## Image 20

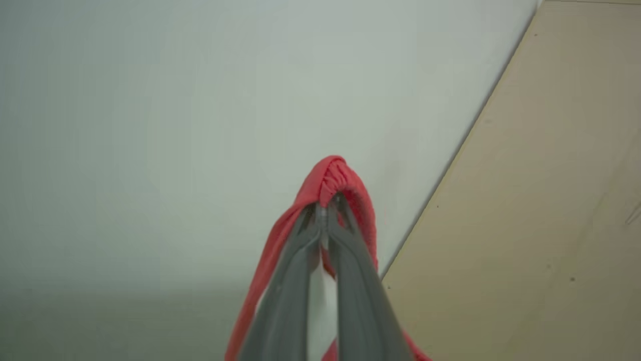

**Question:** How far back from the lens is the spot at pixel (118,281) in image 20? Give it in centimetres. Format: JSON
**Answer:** {"answer_cm": 47.3}

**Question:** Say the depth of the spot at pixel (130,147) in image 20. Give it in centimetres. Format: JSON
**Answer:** {"answer_cm": 40.4}

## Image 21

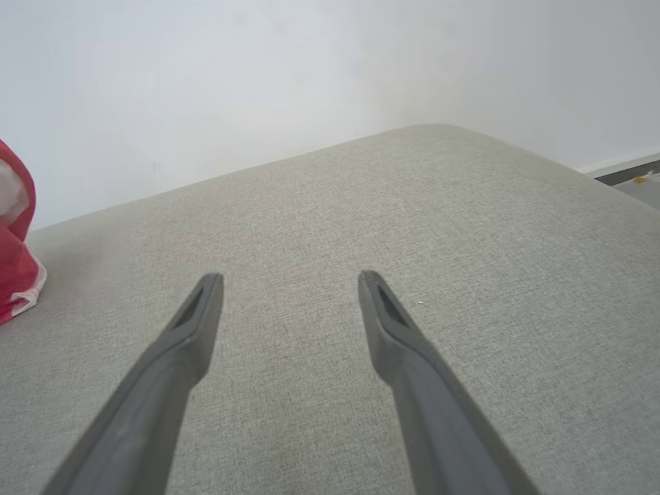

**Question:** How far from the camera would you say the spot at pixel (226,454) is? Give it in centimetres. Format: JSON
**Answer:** {"answer_cm": 16.4}

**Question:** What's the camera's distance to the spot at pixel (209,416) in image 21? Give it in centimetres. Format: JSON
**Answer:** {"answer_cm": 17.8}

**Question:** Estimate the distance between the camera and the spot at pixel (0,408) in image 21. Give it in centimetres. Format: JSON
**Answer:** {"answer_cm": 19.1}

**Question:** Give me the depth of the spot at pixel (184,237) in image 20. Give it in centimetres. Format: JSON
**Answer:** {"answer_cm": 46.1}

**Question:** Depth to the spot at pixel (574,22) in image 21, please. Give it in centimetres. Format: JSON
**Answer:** {"answer_cm": 65.9}

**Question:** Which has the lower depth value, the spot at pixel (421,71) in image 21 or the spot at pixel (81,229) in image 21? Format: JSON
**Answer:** {"answer": "spot at pixel (81,229) in image 21"}

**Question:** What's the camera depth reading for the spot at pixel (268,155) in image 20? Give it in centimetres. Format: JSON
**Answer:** {"answer_cm": 47.1}

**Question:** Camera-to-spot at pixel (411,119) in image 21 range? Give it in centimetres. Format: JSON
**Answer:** {"answer_cm": 68.7}

